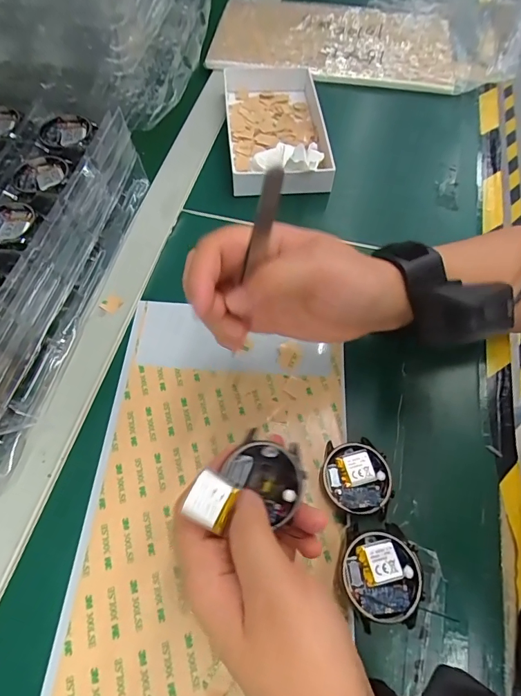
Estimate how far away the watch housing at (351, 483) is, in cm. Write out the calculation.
Opposite edges: (356, 442), (356, 515)
True size ≈ 4.9 cm
Size in pixels = 515 - 442 = 73 px
Focal length ≈ 410 px
Depth = focal length * true size / size in pixels = 410 * 4.9 / 73 = 27.5 cm
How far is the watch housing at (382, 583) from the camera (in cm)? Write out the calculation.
Opposite edges: (382, 531), (382, 624)
True size ≈ 5.5 cm
Size in pixels = 624 - 531 = 93 px
Depth = focal length * true size / size in pixels = 410 * 5.5 / 93 = 24.2 cm
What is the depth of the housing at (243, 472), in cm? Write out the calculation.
Opposite edges: (186, 494), (303, 493)
True size ≈ 6.0 cm
Size in pixels = sqrt((303 - 186)^2 + (494 - 493)^2) = 117 px
Depth = focal length * true size / size in pixels = 410 * 6.0 / 117 = 21.0 cm
